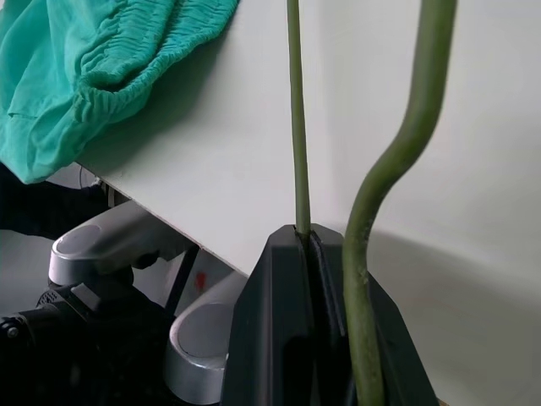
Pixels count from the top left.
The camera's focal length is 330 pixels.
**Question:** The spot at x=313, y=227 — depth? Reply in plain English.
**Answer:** The spot at x=313, y=227 appears at a camera distance of 0.089 metres.

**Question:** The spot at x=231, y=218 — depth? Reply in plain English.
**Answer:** The spot at x=231, y=218 appears at a camera distance of 0.139 metres.

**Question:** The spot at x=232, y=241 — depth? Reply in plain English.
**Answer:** The spot at x=232, y=241 appears at a camera distance of 0.138 metres.

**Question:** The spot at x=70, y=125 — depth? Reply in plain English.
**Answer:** The spot at x=70, y=125 appears at a camera distance of 0.164 metres.

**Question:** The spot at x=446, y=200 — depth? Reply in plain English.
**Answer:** The spot at x=446, y=200 appears at a camera distance of 0.096 metres.

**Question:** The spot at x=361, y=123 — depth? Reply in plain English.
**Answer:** The spot at x=361, y=123 appears at a camera distance of 0.112 metres.

